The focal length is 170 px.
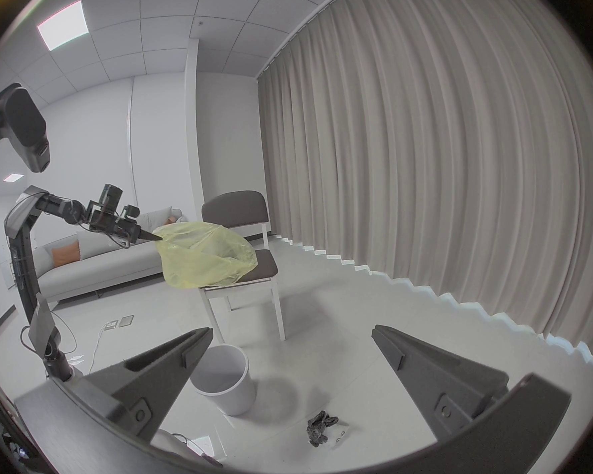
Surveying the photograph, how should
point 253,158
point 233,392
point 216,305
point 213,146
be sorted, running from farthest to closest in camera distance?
point 253,158 → point 213,146 → point 216,305 → point 233,392

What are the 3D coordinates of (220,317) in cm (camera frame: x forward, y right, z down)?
(106.9, -52.8, 55.7)

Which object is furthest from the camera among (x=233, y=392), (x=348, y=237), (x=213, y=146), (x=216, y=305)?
(x=213, y=146)

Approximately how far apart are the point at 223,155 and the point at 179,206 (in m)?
1.047

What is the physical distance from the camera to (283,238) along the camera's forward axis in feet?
9.512

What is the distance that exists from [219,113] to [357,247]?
9.257 ft

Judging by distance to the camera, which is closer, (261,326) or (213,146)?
(261,326)

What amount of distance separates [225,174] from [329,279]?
2233 millimetres

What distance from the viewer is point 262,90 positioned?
2.396m

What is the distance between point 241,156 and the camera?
2.631 metres

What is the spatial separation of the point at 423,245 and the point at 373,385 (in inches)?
37.38

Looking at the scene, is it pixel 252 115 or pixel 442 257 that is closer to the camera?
pixel 442 257

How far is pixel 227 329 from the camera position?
37.41 inches

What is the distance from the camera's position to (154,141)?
69.42 inches

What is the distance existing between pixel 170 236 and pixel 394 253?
141.7 cm

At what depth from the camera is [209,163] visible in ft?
7.811

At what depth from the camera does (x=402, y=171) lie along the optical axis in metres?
1.096

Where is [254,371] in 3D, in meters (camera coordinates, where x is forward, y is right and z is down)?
(0.670, -0.194, 0.632)

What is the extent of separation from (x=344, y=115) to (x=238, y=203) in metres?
1.290

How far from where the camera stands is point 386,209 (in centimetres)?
130.8

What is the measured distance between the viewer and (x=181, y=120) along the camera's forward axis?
185.9cm

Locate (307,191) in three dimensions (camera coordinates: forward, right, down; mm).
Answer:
(2092, 139, -559)

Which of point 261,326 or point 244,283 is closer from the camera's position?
point 244,283
